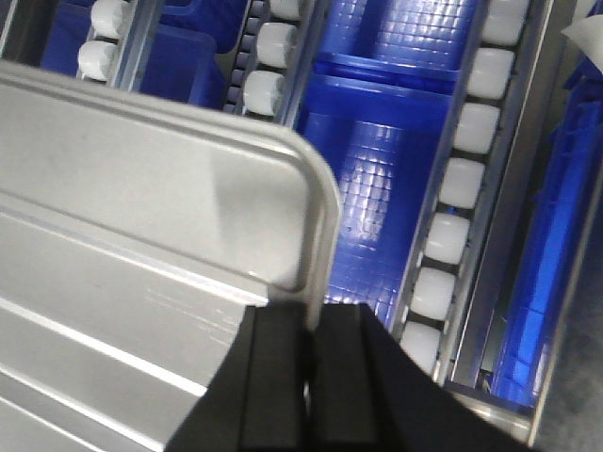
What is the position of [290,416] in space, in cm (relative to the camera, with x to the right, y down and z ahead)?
(-0.2, 3.4, 7.8)

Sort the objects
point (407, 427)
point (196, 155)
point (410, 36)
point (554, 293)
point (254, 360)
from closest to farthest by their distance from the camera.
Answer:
point (407, 427), point (254, 360), point (196, 155), point (554, 293), point (410, 36)

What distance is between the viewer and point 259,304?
0.438 feet

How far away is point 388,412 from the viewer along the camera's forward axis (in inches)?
2.94

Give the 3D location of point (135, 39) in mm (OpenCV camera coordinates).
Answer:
(-119, -123, 336)

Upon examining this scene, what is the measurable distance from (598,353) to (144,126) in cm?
23.7

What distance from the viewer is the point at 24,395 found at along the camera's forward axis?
0.600 ft

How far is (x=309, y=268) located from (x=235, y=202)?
29 mm

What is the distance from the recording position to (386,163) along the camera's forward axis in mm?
837

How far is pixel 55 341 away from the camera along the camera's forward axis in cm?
16.9

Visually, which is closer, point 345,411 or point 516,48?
point 345,411

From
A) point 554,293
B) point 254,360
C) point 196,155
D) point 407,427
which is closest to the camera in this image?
point 407,427

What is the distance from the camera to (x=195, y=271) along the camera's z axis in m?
0.144

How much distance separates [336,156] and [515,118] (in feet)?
1.867

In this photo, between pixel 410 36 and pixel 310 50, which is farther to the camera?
pixel 410 36

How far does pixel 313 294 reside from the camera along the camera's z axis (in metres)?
0.127

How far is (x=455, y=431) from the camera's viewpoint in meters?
0.067

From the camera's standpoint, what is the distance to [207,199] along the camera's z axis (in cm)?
14.0

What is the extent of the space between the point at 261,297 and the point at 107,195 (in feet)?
0.202

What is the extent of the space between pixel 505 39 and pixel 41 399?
0.317 m

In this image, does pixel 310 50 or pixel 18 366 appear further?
pixel 310 50

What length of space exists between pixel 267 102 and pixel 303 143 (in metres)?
0.219

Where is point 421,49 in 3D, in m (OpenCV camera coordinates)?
(0.214, -0.286, 0.829)
